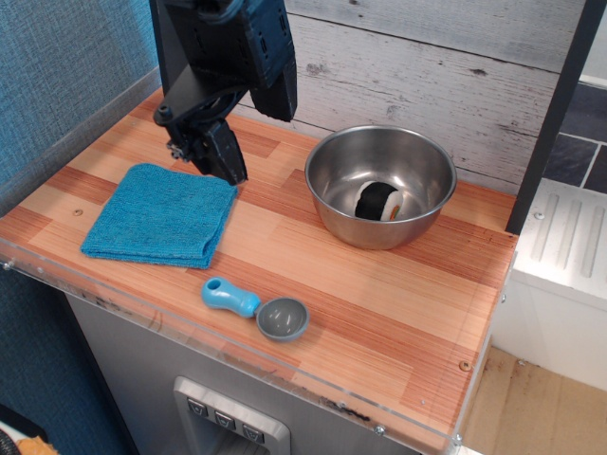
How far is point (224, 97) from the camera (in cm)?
29.1
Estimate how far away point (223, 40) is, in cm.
25.4
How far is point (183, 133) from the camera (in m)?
0.28
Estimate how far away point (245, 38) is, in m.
0.25
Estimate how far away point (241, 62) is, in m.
0.26
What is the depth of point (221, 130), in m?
0.28
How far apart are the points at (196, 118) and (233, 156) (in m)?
0.03
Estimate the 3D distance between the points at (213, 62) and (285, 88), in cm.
6.2
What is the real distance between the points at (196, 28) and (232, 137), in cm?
5.6
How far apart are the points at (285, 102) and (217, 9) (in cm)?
9.7
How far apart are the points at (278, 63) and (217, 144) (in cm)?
4.8
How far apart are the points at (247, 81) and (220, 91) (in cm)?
1.3
